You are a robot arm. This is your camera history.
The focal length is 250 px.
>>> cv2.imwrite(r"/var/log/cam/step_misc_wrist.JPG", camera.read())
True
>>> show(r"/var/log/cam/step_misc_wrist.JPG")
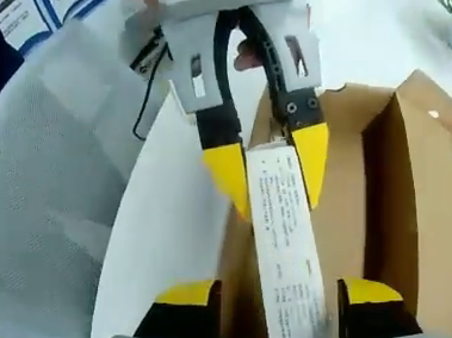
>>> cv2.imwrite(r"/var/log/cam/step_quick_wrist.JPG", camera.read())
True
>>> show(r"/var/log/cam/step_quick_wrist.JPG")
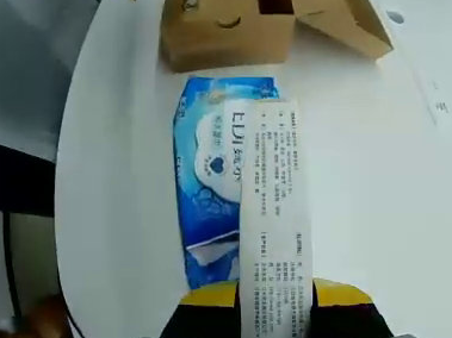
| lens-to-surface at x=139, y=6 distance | 388 mm. |
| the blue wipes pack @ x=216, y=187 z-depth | 246 mm. |
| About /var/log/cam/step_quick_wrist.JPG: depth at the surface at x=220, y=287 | 95 mm. |
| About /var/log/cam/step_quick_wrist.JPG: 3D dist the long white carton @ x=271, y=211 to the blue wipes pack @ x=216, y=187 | 153 mm. |
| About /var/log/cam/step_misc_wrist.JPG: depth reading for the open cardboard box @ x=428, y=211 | 166 mm. |
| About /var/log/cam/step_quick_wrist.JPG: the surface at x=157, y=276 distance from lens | 258 mm. |
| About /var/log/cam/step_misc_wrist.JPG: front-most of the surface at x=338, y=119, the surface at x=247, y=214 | The surface at x=247, y=214. |
